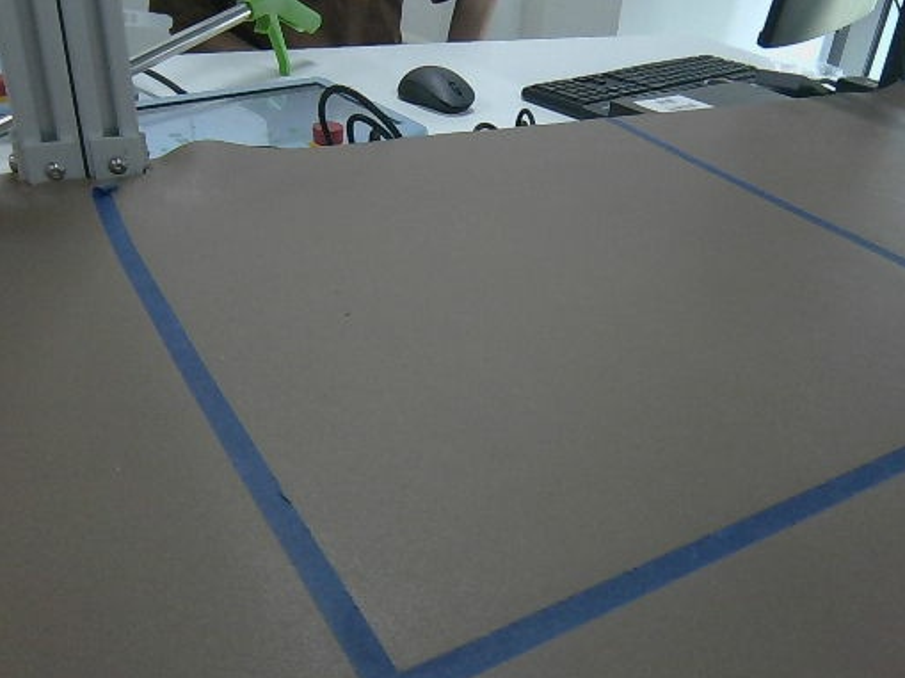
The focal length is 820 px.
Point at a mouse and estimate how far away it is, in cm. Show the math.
Location: (434, 88)
Edge pixels: (404, 78), (474, 99)
Span in the image = sqrt((474 - 404)^2 + (99 - 78)^2) = 73 px
True span ≈ 8.9 cm
Depth = focal length * true span / span in the image = 820 * 8.9 / 73 = 100.0 cm
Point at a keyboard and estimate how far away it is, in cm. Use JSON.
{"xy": [584, 96], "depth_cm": 102.9}
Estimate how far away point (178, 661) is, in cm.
21.7
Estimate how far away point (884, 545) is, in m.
0.281
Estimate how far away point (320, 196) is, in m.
0.487
